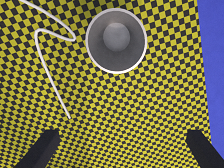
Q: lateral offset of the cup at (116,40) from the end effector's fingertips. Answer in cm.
Left 1.4 cm
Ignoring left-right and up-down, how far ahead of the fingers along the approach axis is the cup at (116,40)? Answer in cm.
25.0 cm
